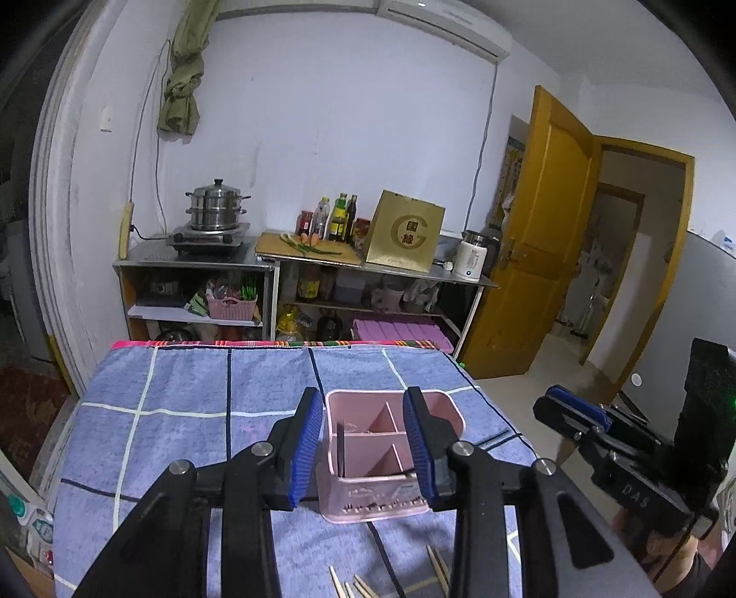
How much farther from the viewer is the surface at (374, 204) than the surface at (577, 433) (m)? No need to be exact. Reply in plain English.
by 1.4 m
how about the surface at (380, 405), is it farther than 0.8 m from the camera
no
Looking from the camera, how much further away is the surface at (551, 261) than the surface at (219, 116) (m)? No need to be exact. Reply in plain English.
That's about 0.5 m.
Estimate how far from the lens the surface at (465, 181) is. Use m. No need to be exact. Reply in plain English.
Maybe 1.5 m.
Between the surface at (492, 396) and the surface at (380, 405), what's the distance (m)? No need to be exact. Reply in plain English.
It's about 1.7 m.
The surface at (492, 396) closer than 2.2 m to the lens?
yes
